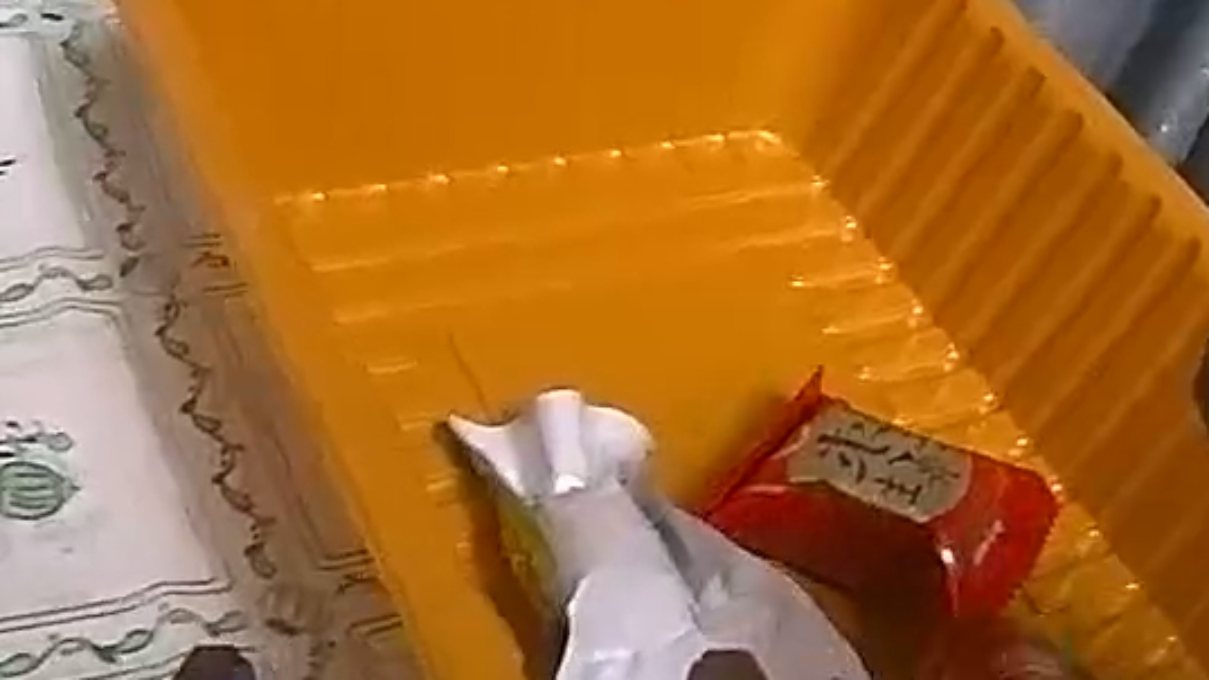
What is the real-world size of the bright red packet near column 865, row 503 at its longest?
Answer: Around 6.1 cm long.
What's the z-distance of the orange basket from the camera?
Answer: About 42.8 cm from the camera.
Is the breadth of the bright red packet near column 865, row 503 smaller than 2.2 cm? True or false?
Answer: false
